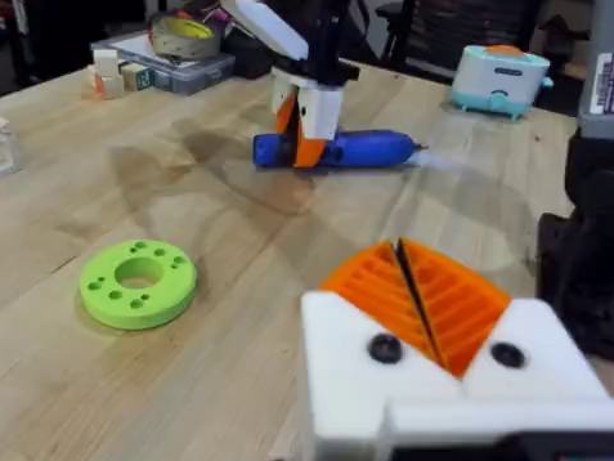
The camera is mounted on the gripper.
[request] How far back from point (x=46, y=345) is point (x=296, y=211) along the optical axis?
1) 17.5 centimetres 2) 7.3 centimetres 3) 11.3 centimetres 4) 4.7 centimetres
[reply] 1
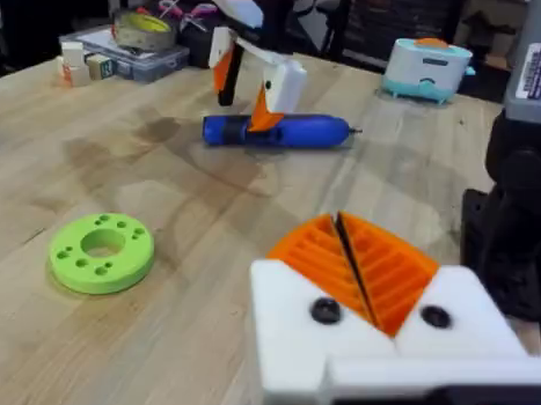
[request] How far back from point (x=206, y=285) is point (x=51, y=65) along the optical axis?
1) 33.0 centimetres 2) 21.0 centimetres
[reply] 1
